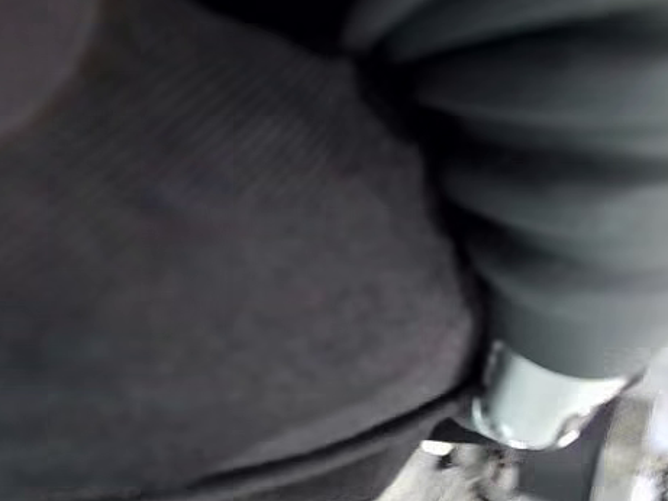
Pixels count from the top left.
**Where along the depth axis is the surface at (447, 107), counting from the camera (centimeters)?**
Its depth is about 6.7 centimeters.

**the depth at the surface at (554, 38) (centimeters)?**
The surface at (554, 38) sits about 5.5 centimeters away.

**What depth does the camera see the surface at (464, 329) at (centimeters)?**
8.3 centimeters.

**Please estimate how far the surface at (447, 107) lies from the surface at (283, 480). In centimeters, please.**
It comes to 6.5 centimeters.

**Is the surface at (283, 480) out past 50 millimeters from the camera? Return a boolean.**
true

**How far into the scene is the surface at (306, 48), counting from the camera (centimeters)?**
Close to 6.5 centimeters.

